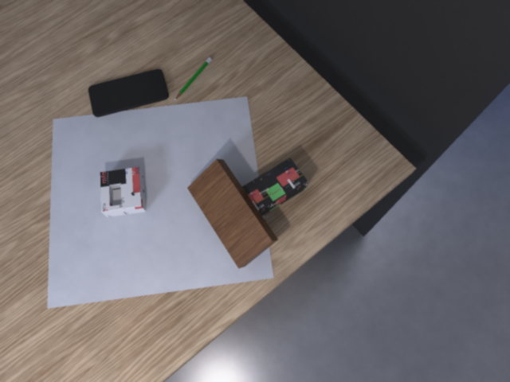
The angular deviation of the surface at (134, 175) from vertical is 90°.
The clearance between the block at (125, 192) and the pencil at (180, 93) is 6.5in.
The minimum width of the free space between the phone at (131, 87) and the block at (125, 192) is 5.3in.
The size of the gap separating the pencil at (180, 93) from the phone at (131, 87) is 0.6in.
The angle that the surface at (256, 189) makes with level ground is 0°.
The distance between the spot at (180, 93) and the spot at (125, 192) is 9.4in.
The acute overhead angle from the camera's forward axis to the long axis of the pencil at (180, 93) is 35°.
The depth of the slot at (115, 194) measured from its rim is 0.8in.
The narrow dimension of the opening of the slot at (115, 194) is 0.8in.
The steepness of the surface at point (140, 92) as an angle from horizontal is 0°.
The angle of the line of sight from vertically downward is 20°.
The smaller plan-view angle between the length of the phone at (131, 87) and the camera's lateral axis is 17°.
